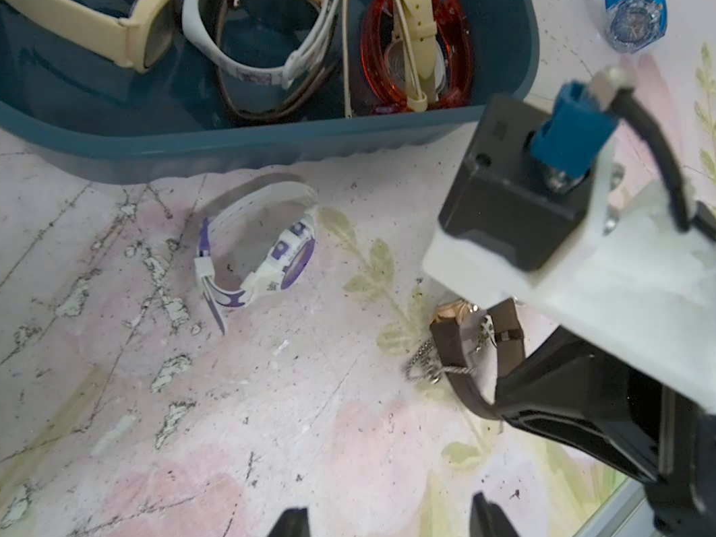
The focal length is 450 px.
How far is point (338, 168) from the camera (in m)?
0.244
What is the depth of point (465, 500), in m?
0.249
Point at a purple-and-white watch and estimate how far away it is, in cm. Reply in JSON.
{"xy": [286, 260], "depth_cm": 19.2}
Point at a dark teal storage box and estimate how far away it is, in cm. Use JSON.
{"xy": [3, 52], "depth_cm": 17.7}
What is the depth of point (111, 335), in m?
0.185
